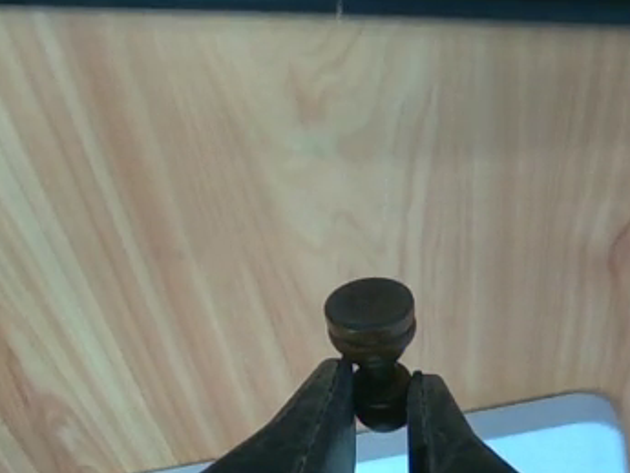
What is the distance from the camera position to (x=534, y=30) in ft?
0.552

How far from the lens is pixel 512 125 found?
0.183 m

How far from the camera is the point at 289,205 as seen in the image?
20.3cm

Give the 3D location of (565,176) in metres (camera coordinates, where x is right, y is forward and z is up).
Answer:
(0.063, 0.191, 0.015)

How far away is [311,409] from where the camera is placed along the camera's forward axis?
0.116 meters

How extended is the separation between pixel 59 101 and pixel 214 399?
0.356ft

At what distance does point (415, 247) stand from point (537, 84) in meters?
0.055

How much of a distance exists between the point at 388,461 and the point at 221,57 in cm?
15.3

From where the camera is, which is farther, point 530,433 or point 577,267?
point 530,433

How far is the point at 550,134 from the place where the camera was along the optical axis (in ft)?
0.604

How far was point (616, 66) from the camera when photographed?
0.172 metres

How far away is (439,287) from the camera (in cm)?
21.7

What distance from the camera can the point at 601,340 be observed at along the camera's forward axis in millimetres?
228

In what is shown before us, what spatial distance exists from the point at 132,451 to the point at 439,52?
17.7 centimetres

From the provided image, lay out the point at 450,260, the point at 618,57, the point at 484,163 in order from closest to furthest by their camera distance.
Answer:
the point at 618,57 < the point at 484,163 < the point at 450,260

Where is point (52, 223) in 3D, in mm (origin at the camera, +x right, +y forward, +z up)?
(-66, 211, 3)

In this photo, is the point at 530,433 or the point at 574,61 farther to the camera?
the point at 530,433

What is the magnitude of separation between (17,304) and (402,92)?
0.413ft

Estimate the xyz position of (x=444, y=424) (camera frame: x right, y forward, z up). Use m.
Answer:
(0.018, 0.105, -0.026)

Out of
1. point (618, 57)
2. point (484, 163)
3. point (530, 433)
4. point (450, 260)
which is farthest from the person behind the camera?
point (530, 433)

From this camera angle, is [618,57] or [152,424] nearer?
[618,57]

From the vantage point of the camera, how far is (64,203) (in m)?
0.207

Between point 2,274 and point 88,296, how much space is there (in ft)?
0.074
